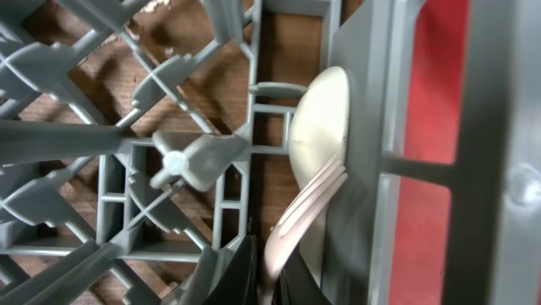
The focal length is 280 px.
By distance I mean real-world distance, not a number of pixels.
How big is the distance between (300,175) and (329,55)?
0.059 m

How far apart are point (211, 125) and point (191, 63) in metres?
0.032

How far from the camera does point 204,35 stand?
0.446ft

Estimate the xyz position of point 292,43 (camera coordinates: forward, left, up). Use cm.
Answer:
(13.9, -1.1, 5.5)

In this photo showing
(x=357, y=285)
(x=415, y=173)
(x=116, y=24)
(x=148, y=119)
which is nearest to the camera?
(x=415, y=173)

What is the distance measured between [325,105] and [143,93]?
0.071 metres

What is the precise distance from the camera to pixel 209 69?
137 mm

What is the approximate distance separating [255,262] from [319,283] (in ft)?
0.163

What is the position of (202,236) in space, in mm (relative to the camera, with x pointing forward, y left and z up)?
(126, 31, -38)

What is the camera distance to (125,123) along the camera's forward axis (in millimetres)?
121

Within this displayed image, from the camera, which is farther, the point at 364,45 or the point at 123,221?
the point at 123,221

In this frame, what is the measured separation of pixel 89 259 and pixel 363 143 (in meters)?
0.112

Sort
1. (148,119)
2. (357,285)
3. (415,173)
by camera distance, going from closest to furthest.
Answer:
(415,173) < (357,285) < (148,119)

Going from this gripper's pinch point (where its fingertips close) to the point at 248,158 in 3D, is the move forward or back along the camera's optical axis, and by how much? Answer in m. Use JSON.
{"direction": "forward", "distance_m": 0.027}

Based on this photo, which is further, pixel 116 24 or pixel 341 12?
pixel 341 12

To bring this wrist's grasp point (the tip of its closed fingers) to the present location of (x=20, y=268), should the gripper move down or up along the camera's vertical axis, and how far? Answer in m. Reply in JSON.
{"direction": "down", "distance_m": 0.019}

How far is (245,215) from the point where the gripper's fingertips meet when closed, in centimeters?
3.0

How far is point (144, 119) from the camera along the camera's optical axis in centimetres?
13.5

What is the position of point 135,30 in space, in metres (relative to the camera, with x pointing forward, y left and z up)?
(0.134, 0.067, 0.061)

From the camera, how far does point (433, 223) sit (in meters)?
0.143

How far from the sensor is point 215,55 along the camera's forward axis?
13.7cm

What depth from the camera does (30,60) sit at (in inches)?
4.04

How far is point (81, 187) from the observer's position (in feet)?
0.445

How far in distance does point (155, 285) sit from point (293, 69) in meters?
0.131

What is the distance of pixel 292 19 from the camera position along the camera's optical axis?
0.452 ft

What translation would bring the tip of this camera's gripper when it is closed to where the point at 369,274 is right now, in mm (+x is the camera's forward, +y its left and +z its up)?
(-14, -31, -3)

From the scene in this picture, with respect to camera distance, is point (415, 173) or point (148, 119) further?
point (148, 119)
